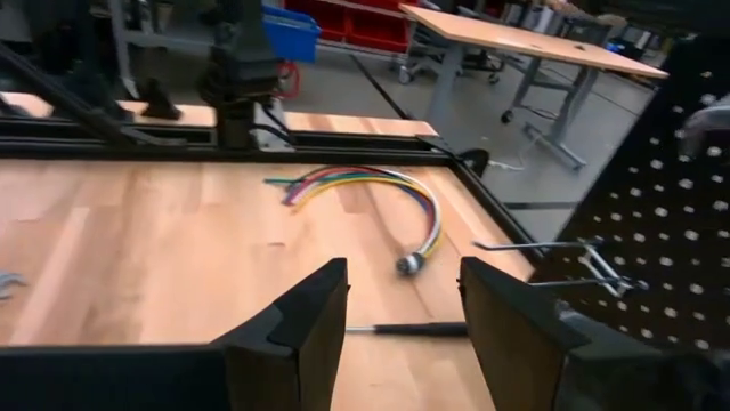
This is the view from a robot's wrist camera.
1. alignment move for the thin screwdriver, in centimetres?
7.5 centimeters right, then 18.9 centimeters down.
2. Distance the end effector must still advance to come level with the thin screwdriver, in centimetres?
20.5 centimeters.
